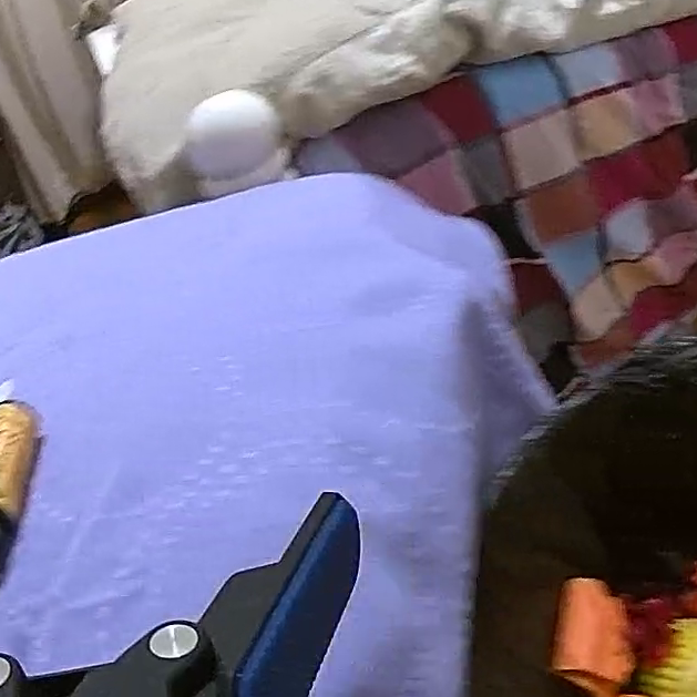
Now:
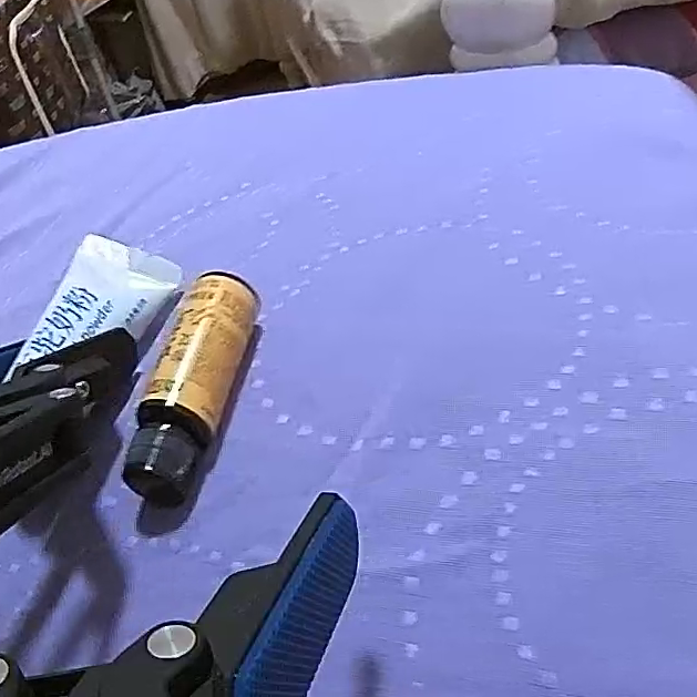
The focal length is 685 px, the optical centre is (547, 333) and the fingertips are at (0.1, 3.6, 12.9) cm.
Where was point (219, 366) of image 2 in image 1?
[14, 470]
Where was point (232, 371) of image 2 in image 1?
[24, 473]
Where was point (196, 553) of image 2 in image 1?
[5, 610]
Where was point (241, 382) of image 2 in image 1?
[31, 480]
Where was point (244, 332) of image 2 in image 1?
[30, 444]
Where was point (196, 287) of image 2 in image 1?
out of view
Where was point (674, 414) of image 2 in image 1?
[277, 476]
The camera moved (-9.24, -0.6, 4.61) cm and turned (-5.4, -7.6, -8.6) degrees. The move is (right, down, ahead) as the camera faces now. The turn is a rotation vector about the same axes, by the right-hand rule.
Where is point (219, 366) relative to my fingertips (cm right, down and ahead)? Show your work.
In image 1: (14, 470)
Lens distortion: too large to triangulate
Depth ≈ 17.5 cm
Right of the camera ≈ -9.2 cm
Down from the camera ≈ 0.9 cm
From the fingertips = (right, down, depth) - fingertips = (-9.2, 0.9, 17.5) - (0.1, 3.6, 12.9) = (-9.3, -2.7, 4.6) cm
Would the fingertips close on that exact spot? no
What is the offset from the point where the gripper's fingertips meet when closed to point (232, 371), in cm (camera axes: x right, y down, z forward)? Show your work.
In image 1: (24, 473)
Lens distortion: too large to triangulate
Depth ≈ 18.1 cm
Right of the camera ≈ -9.0 cm
Down from the camera ≈ 1.1 cm
From the fingertips = (right, down, depth) - fingertips = (-9.0, 1.1, 18.1) - (0.1, 3.6, 12.9) = (-9.1, -2.5, 5.2) cm
Would the fingertips close on that exact spot? no
